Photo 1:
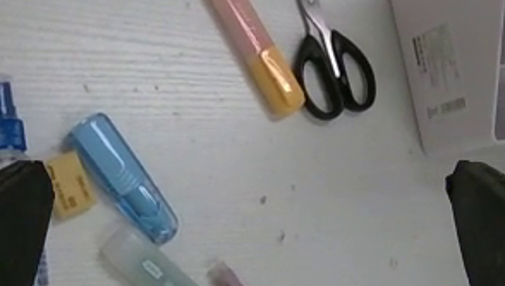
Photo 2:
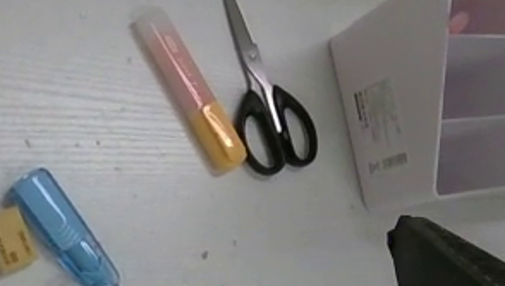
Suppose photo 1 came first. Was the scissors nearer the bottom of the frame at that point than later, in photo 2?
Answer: no
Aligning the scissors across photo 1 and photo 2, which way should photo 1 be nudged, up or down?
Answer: down
